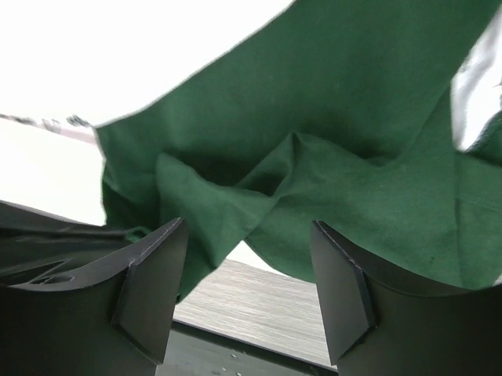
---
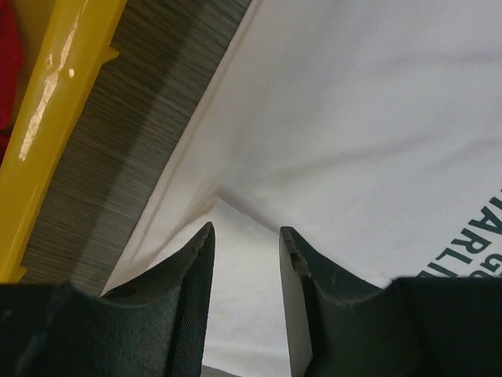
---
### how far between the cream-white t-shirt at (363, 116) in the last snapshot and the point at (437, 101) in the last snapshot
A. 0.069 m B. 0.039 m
B. 0.039 m

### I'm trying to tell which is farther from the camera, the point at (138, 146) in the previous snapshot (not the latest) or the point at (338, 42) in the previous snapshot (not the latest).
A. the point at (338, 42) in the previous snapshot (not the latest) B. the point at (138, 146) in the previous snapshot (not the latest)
B. the point at (138, 146) in the previous snapshot (not the latest)

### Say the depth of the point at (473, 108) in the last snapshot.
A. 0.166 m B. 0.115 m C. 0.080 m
A. 0.166 m

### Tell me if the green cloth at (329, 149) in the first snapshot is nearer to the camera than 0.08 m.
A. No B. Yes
A. No

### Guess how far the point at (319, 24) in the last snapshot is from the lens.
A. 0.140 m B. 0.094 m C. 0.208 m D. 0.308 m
A. 0.140 m

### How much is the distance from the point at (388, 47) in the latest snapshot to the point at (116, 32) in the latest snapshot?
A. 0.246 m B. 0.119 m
B. 0.119 m

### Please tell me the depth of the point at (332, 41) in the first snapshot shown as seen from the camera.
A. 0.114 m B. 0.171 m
B. 0.171 m

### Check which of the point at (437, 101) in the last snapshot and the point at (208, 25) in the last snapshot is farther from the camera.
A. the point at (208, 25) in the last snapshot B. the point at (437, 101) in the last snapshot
B. the point at (437, 101) in the last snapshot

